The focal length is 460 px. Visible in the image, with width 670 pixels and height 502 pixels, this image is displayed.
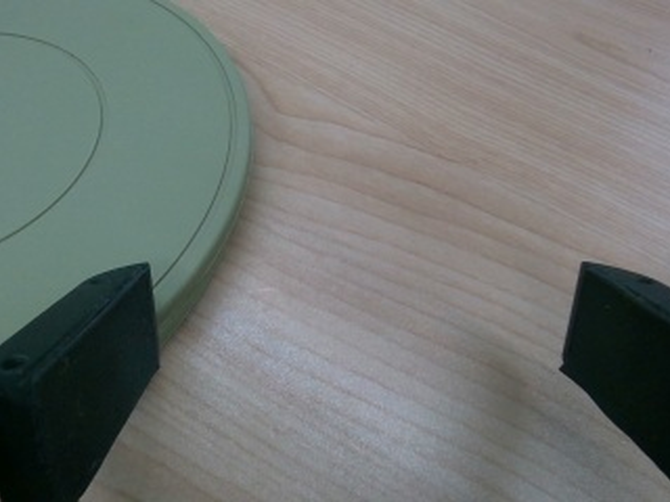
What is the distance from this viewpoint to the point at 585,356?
85 mm

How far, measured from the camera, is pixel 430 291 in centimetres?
12.4

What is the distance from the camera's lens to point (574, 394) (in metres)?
0.114

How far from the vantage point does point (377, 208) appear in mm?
135

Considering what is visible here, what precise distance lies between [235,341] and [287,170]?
0.182 feet

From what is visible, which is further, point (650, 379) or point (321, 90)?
point (321, 90)

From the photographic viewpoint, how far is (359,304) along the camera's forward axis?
0.120 m

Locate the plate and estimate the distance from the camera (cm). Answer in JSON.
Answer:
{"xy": [13, 157], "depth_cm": 10.2}

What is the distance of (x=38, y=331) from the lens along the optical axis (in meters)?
0.062

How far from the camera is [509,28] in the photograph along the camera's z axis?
7.28 inches

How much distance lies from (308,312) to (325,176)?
4.4cm

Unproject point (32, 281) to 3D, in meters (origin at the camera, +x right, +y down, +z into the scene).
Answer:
(-0.062, 0.006, 0.091)

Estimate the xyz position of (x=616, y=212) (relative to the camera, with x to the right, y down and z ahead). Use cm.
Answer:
(8.7, -1.2, 14.3)

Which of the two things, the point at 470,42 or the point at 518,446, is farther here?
the point at 470,42

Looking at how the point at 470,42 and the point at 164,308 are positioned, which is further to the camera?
the point at 470,42

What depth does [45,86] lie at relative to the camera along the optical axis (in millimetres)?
117

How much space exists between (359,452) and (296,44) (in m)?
0.140

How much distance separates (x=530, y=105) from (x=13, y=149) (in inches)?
6.25
